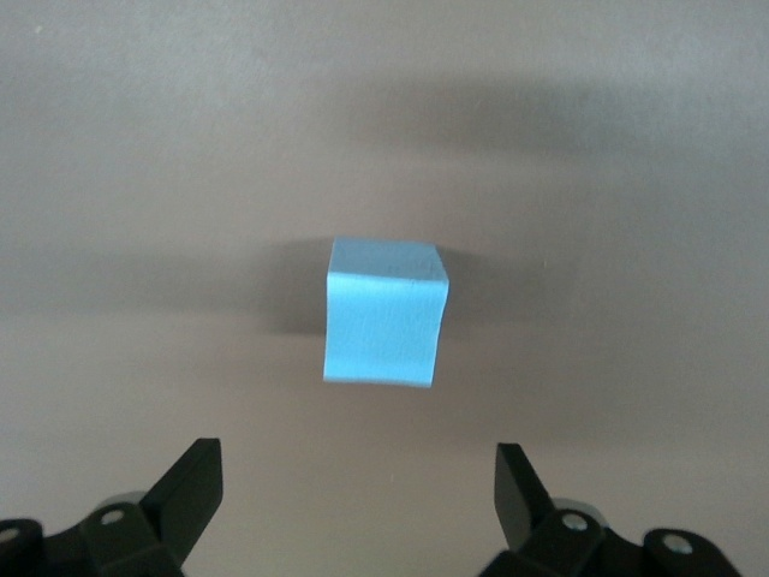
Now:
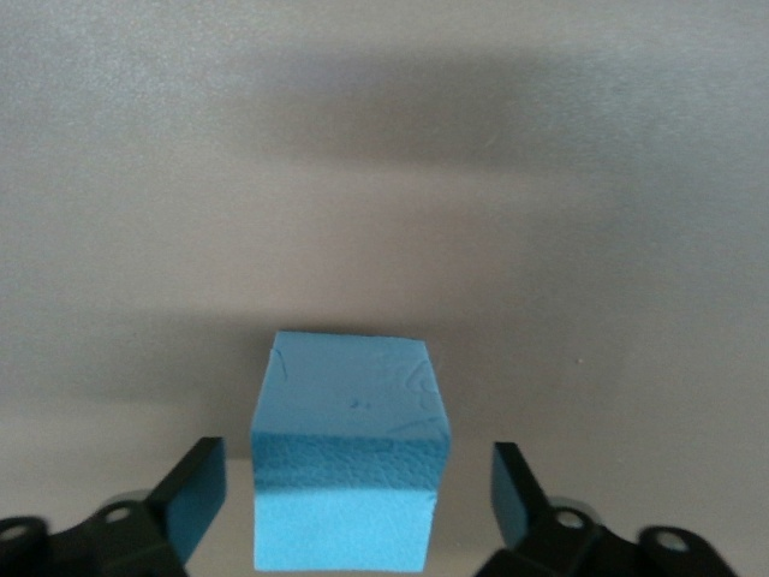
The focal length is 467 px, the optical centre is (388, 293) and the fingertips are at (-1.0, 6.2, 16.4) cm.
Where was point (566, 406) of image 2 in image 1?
[535, 298]
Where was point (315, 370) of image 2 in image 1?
[363, 255]
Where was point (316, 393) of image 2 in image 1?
[365, 264]
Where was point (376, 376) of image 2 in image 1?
[403, 258]
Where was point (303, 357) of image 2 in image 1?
[355, 248]
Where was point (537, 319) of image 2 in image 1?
[515, 236]
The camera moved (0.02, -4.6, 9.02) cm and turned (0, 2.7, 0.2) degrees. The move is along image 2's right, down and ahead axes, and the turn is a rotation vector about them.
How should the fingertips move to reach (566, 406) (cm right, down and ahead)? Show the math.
In image 1: (535, 298)
Lens distortion: small
Without the rotation = (535, 298) rotated by (0, -2.7, -0.2) degrees = (511, 297)
Parallax in y = 297 - 406 = -109 px
Pixels from centre = 297 - 293 = 4 px
Depth = (focal length * move down - pixels from centre * move ahead) / parallax = (467 * (-4.6) - 4 * 9.02) / (-109) = (-2148.2 - 36.08) / (-109) = -2184.28 / (-109) = 20.0 cm
Right of the camera = (x - centre x) * depth / focal length = (566 - 388) * 20.0 / 467 = 7.6 cm
Down from the camera = (y - centre y) * depth / focal length = (406 - 293) * 20.0 / 467 = 4.8 cm
From the fingertips = (right, down, depth) - fingertips = (7.6, 4.8, 20.0) - (-1.0, 6.2, 16.4) = (8.6, -1.4, 3.6) cm
If I closed now, would that point be between the fingertips? no
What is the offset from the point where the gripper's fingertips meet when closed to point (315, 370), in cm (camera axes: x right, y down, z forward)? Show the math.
In image 1: (363, 255)
Lens distortion: small
Without the rotation = (363, 255) rotated by (0, -2.7, -0.2) degrees = (341, 255)
Parallax in y = 255 - 370 = -115 px
Pixels from centre = 255 - 293 = -38 px
Depth = (focal length * move down - pixels from centre * move ahead) / parallax = (467 * (-4.6) - (-38) * 9.02) / (-115) = (-2148.2 - (-342.76)) / (-115) = -1805.44 / (-115) = 15.7 cm
Right of the camera = (x - centre x) * depth / focal length = (315 - 388) * 15.7 / 467 = -2.5 cm
Down from the camera = (y - centre y) * depth / focal length = (370 - 293) * 15.7 / 467 = 2.6 cm
From the fingertips = (right, down, depth) - fingertips = (-2.5, 2.6, 15.7) - (-1.0, 6.2, 16.4) = (-1.5, -3.6, -0.7) cm
If I closed now, would that point be between the fingertips? no
